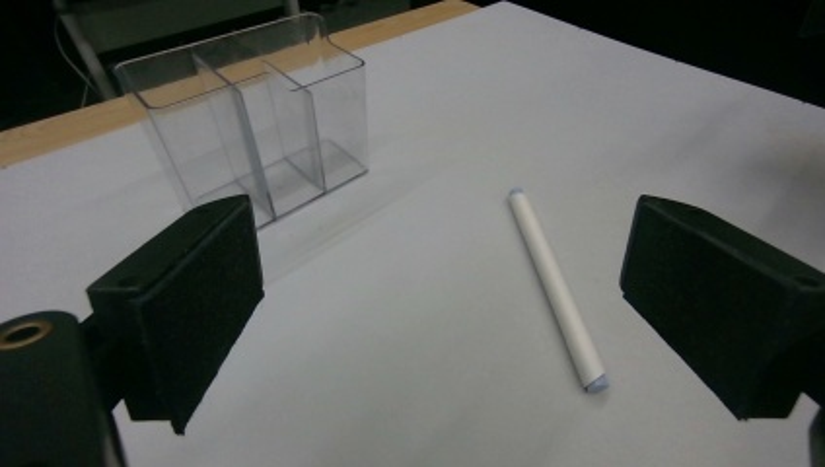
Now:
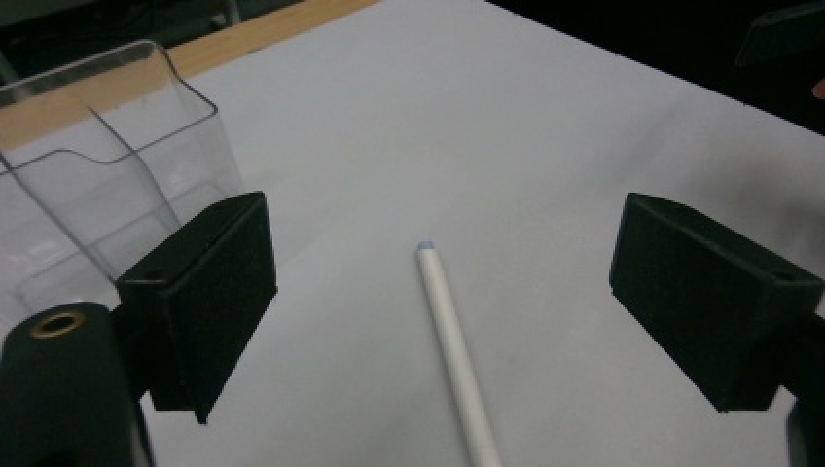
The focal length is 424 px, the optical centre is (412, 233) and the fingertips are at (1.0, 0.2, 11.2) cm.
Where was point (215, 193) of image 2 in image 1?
[333, 150]
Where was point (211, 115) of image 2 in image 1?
[358, 67]
